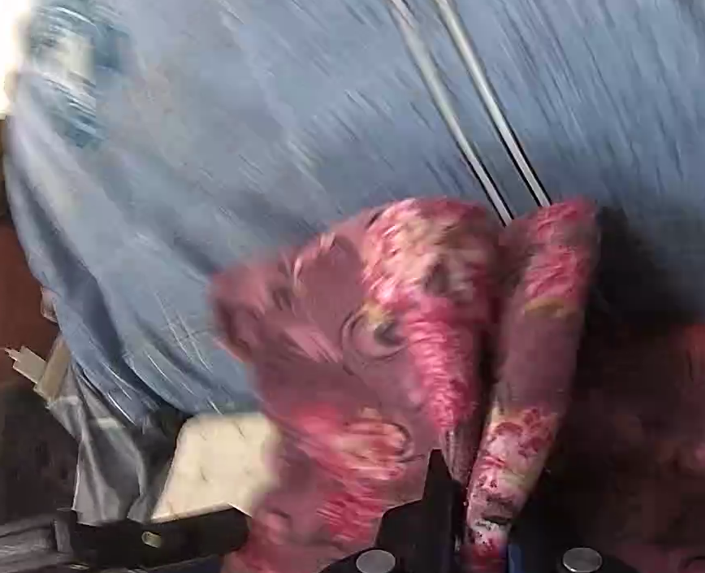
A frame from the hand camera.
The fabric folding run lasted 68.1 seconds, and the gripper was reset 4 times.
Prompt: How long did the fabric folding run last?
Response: The fabric folding run lasted 68.1 seconds.

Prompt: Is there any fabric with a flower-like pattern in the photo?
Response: Yes, there is.

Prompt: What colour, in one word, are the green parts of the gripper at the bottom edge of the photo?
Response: Black

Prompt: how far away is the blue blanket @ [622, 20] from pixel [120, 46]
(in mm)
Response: 258 mm

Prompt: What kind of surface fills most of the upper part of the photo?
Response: It is a large spread of blue fabric.

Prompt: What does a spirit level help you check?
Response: Whether a surface is level

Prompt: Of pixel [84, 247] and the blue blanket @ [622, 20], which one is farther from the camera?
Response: pixel [84, 247]

